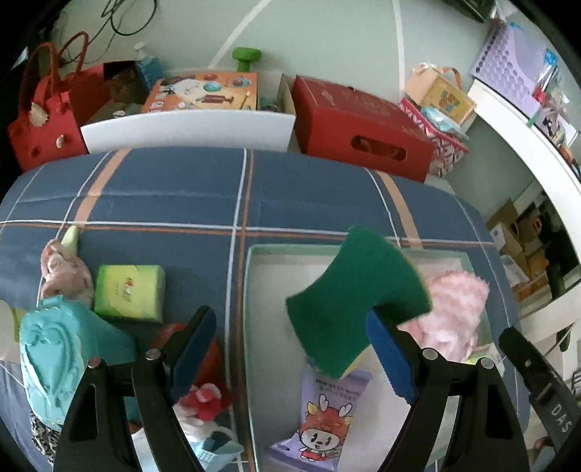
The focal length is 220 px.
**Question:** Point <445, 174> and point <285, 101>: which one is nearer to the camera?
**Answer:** point <285, 101>

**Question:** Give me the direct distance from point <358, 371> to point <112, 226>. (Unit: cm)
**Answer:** 28.7

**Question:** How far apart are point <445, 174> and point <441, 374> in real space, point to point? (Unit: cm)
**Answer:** 77.0

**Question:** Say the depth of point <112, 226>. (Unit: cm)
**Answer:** 19.3

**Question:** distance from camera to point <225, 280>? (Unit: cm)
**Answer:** 19.6

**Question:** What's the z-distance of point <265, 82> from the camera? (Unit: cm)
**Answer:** 48.6

